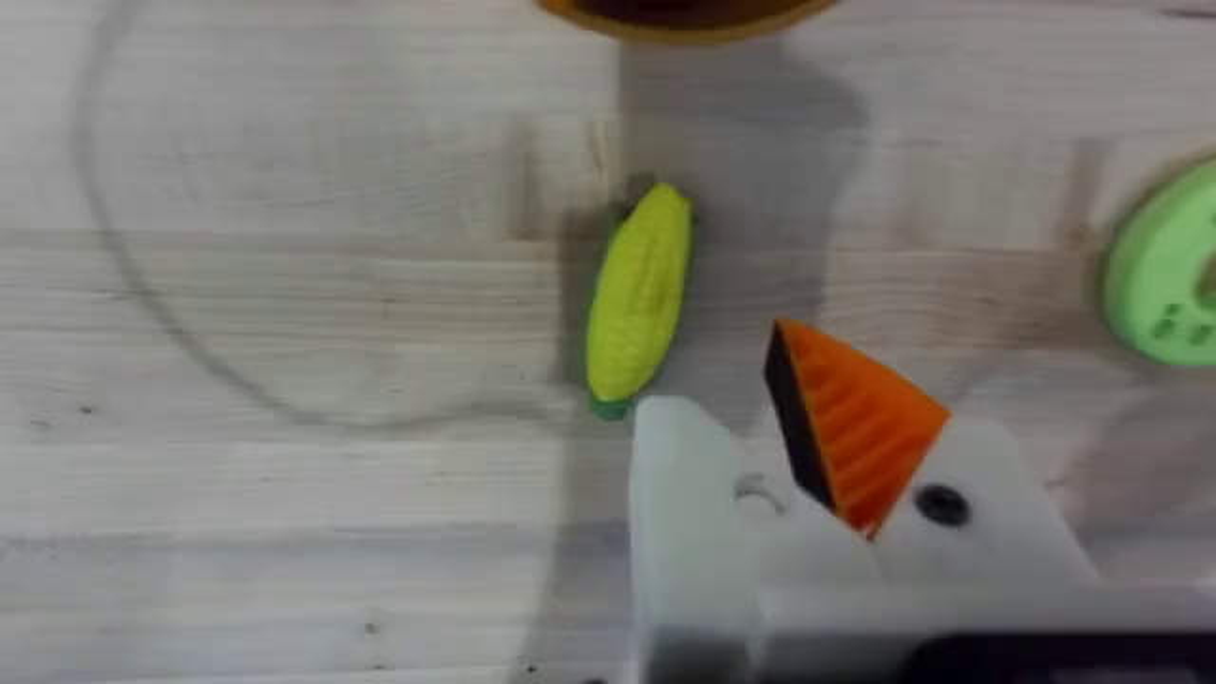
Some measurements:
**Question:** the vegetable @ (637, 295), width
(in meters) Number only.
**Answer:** 0.03

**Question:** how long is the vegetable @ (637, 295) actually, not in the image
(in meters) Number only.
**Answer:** 0.10

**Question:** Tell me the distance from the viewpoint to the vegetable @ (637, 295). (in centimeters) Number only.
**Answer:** 26

